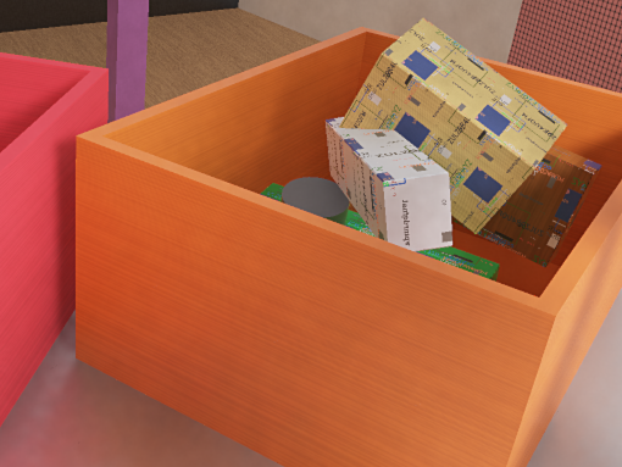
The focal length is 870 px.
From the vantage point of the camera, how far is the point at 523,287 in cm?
78.1

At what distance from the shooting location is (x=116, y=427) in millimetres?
549

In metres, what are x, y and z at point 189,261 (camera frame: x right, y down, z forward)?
(-0.073, 0.017, 0.518)

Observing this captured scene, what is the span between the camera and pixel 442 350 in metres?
0.453

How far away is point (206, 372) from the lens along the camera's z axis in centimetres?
54.5

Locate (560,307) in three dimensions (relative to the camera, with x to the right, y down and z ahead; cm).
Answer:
(11.9, 3.6, 42.2)

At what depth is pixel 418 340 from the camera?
1.501ft

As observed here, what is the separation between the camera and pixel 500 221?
2.462 feet

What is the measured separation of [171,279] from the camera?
0.531m

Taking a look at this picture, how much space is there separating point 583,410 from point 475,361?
0.232 m

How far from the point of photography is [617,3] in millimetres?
1767

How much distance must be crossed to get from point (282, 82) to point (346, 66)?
0.403 feet

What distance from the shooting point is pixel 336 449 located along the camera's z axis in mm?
514

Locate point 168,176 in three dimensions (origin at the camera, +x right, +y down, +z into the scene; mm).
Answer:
(-83, -33, 502)
